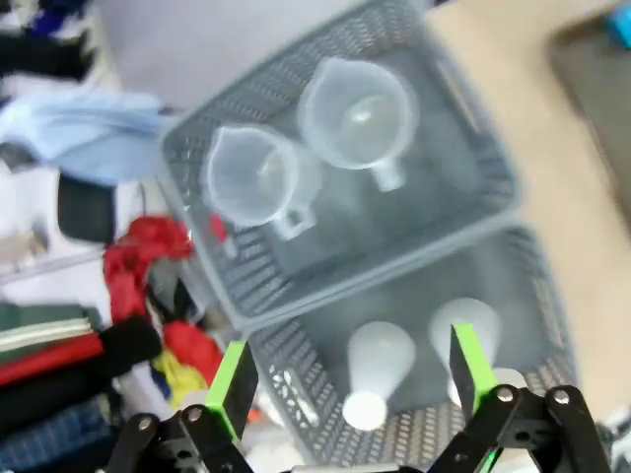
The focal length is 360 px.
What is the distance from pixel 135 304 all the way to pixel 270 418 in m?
0.827

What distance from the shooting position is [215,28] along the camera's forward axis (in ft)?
4.602

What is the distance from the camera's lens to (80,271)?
1.844 metres

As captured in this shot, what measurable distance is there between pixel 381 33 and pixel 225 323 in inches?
57.26

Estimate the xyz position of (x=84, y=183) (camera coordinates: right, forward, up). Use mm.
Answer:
(-969, 1250, 242)

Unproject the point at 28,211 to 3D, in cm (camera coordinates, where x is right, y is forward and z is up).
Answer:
(-221.4, 208.3, 23.6)

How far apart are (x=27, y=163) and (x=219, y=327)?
1.112 m

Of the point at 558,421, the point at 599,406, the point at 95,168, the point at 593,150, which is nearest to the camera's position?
the point at 558,421

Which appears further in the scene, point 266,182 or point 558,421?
point 266,182

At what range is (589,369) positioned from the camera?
36.2cm

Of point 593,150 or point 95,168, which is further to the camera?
point 95,168

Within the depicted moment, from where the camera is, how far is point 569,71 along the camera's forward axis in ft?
1.032

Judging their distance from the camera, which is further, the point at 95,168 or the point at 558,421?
the point at 95,168

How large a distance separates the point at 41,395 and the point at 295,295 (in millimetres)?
958

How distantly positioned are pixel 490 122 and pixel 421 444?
0.353 m

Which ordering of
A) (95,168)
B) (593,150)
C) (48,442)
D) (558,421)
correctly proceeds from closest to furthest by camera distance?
(558,421), (593,150), (48,442), (95,168)

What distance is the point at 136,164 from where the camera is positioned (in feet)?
4.063

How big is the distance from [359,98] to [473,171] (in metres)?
0.152

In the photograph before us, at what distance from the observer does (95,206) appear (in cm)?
125.7

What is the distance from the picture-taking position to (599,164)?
0.324 m

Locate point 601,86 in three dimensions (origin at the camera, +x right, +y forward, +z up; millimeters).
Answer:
(342, 303, 188)

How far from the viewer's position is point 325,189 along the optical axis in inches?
16.98

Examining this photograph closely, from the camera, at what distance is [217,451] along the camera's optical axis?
3.26 inches
